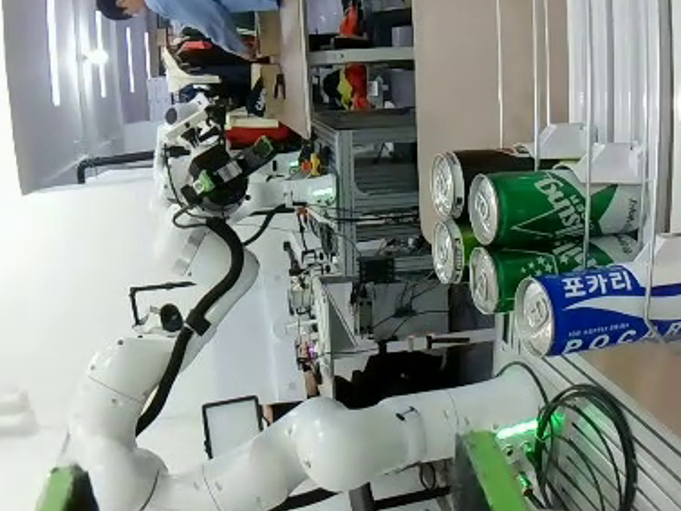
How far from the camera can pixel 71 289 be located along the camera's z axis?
411.5 cm

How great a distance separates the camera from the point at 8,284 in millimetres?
3973

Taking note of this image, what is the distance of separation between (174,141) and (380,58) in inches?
61.31

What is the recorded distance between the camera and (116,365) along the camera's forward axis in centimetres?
98.7

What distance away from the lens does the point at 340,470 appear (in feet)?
2.968

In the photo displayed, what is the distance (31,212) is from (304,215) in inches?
78.83

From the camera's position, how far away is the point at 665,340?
41.7cm

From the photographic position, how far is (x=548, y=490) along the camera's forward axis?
37.57 inches

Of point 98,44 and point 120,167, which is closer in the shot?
point 120,167

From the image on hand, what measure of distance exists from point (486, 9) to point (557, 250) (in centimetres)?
39.5

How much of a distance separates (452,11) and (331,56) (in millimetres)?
1590

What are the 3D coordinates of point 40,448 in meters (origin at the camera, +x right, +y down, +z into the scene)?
(-2.089, 1.338, 4.084)

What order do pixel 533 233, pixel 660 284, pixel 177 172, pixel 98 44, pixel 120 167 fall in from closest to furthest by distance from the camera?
1. pixel 660 284
2. pixel 533 233
3. pixel 177 172
4. pixel 120 167
5. pixel 98 44

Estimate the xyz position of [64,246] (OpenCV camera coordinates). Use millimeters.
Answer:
(-1817, -70, 4038)

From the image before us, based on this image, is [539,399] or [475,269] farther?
[539,399]

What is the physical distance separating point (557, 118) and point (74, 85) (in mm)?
4987

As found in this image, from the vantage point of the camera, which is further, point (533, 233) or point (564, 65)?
point (564, 65)

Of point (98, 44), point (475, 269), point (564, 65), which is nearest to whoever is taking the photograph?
point (475, 269)

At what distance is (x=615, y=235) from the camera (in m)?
0.486

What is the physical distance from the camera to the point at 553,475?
94.9cm

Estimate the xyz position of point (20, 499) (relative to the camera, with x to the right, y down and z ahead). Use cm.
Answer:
(-198.8, 150.8, 352.8)

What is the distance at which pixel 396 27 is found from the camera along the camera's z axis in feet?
9.957

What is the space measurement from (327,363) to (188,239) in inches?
65.10
